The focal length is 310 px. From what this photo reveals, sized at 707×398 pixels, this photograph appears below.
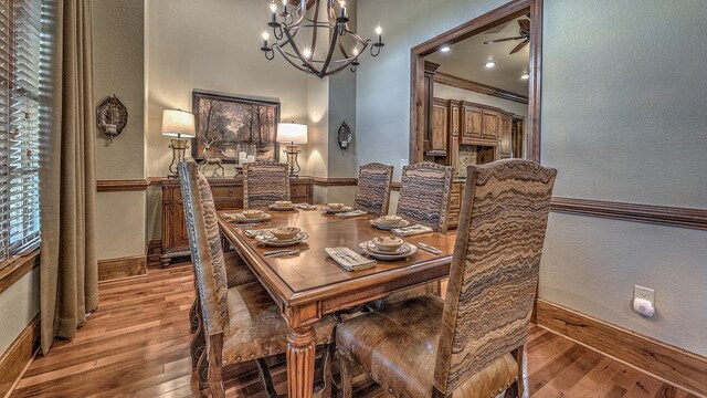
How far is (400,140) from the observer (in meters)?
3.48

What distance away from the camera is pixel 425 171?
2.12 meters

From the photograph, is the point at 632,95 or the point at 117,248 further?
the point at 117,248

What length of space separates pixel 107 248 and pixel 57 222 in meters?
1.20

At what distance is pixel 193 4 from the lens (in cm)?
368

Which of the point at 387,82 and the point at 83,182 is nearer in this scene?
the point at 83,182

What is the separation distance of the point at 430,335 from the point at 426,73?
394cm

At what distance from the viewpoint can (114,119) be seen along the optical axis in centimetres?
272

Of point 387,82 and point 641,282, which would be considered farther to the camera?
point 387,82

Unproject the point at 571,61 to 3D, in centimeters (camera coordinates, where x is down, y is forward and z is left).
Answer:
(-89, 200, -141)

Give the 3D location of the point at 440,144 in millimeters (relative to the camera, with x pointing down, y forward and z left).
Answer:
(-907, 5121, -1439)

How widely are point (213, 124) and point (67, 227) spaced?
89.4 inches

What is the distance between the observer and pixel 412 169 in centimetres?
224

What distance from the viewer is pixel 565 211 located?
80.7 inches

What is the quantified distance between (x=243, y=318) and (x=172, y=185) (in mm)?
2509

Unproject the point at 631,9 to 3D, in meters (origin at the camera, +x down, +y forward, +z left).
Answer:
(-1.06, 1.73, -1.56)

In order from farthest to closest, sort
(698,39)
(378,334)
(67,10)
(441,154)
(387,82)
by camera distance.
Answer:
(441,154)
(387,82)
(67,10)
(698,39)
(378,334)

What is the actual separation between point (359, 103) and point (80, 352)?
11.9 feet

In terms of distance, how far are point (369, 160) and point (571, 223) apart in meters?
2.43

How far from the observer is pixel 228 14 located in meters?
3.90

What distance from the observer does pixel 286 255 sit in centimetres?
127

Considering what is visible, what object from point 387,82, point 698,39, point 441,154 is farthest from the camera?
point 441,154

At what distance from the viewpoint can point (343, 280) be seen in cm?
103
